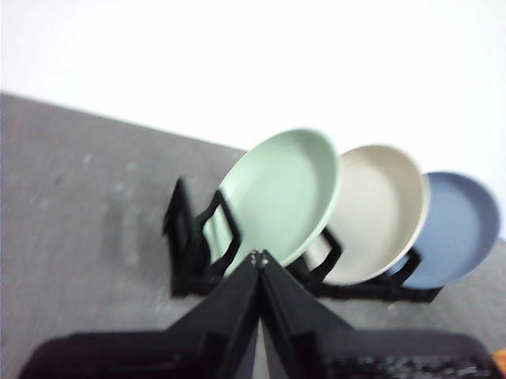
Find the offset of the rack at column 195, row 275 from the fingertip point, expressed in the gripper frame. Report lengths in meters. left: 0.068 m, then down: 0.149 m, then forward: 0.213 m
How far is the pale green plate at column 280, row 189 from where the picture was taken, in meters? 0.453 m
Do I correct left or right to get aligned with the pale green plate? right
